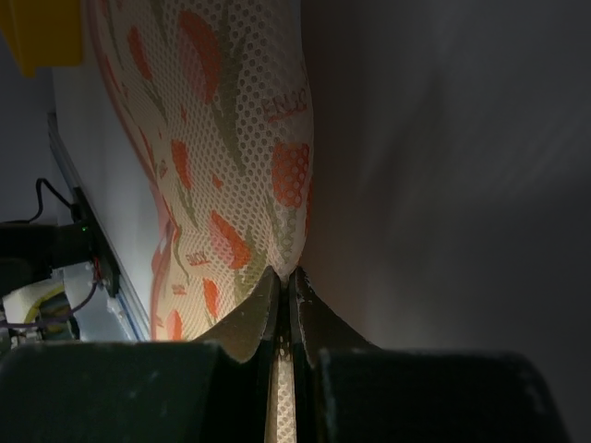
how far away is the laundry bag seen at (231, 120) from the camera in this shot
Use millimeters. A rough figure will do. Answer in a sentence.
That's 132 millimeters.
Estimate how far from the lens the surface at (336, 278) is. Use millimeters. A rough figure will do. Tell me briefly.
Close to 170 millimeters.
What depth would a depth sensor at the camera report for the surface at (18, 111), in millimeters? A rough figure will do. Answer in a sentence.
It's roughly 662 millimeters from the lens.
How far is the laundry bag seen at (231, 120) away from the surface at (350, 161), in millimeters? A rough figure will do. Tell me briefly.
Roughly 50 millimeters in a straight line.
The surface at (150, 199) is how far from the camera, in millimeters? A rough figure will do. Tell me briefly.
About 341 millimeters.
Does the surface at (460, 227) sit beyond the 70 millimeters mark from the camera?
Yep
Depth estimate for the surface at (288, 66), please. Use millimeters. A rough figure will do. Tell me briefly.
114 millimeters.
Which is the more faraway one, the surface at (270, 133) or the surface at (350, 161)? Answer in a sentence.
The surface at (350, 161), it's more distant.
